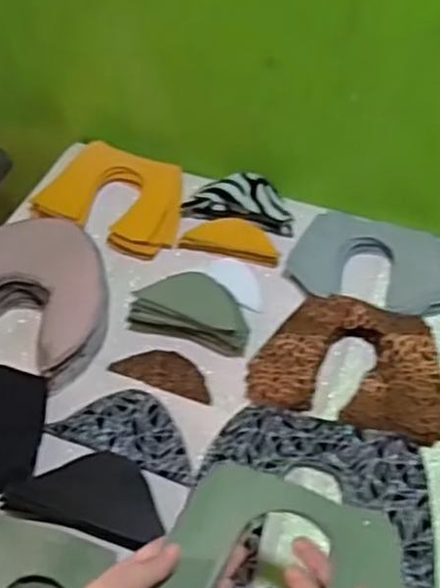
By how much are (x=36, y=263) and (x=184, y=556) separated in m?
0.39

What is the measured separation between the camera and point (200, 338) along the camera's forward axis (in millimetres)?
708

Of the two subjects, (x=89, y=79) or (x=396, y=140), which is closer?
(x=396, y=140)

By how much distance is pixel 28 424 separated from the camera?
2.141 feet

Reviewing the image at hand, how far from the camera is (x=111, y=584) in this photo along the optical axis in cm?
40.7

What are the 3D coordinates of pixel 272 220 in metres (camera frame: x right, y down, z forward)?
(0.057, -0.081, 0.787)

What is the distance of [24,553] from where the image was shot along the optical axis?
53.4 centimetres

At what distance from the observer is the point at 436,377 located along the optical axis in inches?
25.93

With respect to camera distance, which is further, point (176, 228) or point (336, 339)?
point (176, 228)

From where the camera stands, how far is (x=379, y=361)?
0.68 metres

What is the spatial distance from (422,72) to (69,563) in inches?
20.36

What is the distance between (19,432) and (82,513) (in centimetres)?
10.2

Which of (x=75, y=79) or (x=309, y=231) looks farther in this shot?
(x=75, y=79)

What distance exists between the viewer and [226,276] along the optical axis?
774 millimetres

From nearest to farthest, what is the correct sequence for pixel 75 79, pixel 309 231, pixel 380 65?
pixel 380 65, pixel 309 231, pixel 75 79

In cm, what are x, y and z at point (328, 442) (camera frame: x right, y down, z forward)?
(9.4, 13.0, 62.0)

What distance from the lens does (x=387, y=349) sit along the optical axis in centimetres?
68.0

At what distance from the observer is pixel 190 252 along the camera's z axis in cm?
78.7

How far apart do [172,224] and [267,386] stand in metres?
0.24

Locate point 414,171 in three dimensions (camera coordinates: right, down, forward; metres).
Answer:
(0.195, -0.123, 0.730)

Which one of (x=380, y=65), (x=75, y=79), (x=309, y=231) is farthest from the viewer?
(x=75, y=79)

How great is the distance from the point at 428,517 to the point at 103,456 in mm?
280

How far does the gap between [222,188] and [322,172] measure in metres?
0.11
